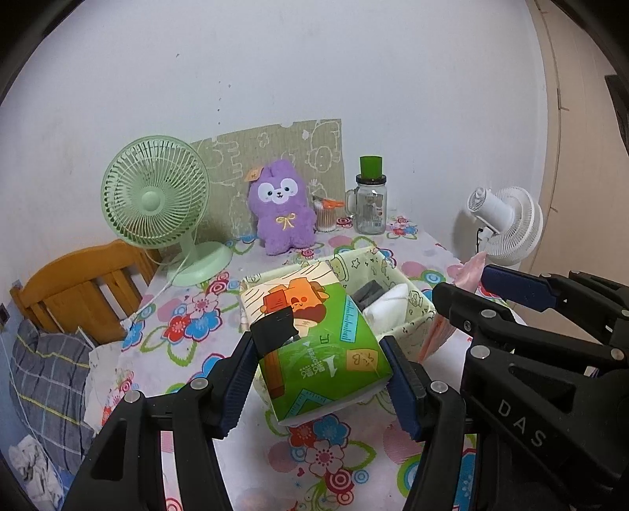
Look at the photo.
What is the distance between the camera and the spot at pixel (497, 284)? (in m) 0.122 metres
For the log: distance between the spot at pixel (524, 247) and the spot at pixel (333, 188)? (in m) 0.614 metres
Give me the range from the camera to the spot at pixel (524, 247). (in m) 0.535 metres
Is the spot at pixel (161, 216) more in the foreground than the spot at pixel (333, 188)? yes
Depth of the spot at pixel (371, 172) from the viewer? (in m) 0.497 metres
